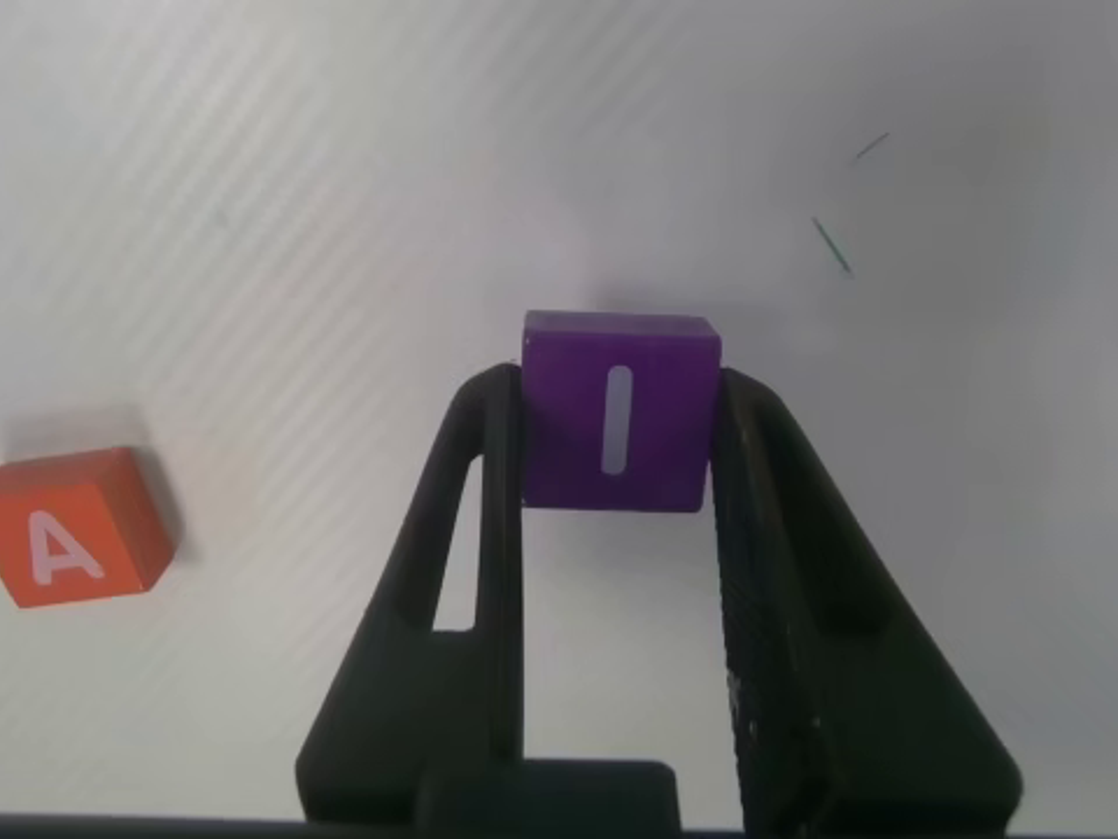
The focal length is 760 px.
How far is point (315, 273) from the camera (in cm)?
14.5
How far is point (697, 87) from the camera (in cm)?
13.3
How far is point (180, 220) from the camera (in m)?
0.14
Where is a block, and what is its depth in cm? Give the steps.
Pixel: (71, 527)
Edges: (58, 458), (77, 599)
Apparent size = sqrt((77 - 58)^2 + (599 - 458)^2) = 142 px
Actual size ≈ 3.0 cm
Depth = focal length * actual size / apparent size = 760 * 3.0 / 142 = 16.1 cm
